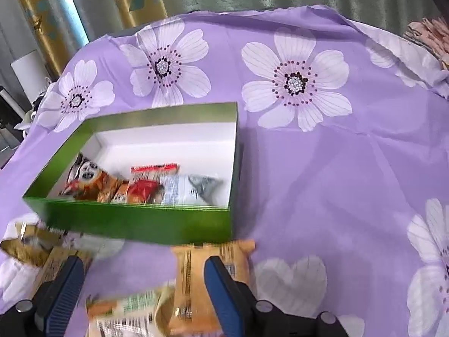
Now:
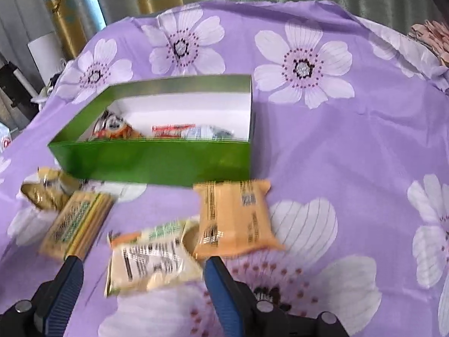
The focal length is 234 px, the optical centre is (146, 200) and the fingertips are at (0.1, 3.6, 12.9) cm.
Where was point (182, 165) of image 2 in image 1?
[159, 223]
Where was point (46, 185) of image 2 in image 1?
[25, 243]
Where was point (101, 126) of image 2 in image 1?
[74, 176]
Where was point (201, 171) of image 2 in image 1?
[180, 230]
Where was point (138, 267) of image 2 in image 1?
out of view
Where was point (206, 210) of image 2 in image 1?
[181, 283]
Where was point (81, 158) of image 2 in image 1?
[57, 210]
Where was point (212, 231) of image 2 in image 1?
[186, 308]
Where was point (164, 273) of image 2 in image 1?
out of view
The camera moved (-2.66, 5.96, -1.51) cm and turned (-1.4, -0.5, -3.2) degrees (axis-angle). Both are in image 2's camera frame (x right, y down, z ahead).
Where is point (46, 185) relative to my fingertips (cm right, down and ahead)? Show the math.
In image 1: (25, 243)
Lens distortion: too large to triangulate
Estimated depth ≈ 29.2 cm
Right of the camera ≈ -13.3 cm
Down from the camera ≈ -2.0 cm
Offset = (right, down, depth) - fingertips = (-13.3, -2.0, 29.2) - (0.1, 3.6, 12.9) = (-13.4, -5.6, 16.3) cm
Between the fingers? no
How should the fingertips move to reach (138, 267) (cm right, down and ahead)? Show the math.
In image 1: out of view, so can't triangulate
Estimated depth ≈ 19.4 cm
Right of the camera = (x - centre x) × depth / focal length = (138 - 146) × 19.4 / 234 = -0.7 cm
Down from the camera = (y - centre y) × depth / focal length = (267 - 200) × 19.4 / 234 = 5.6 cm
Offset = (right, down, depth) - fingertips = (-0.7, 5.6, 19.4) - (0.1, 3.6, 12.9) = (-0.8, 2.0, 6.5) cm
Between the fingers? no
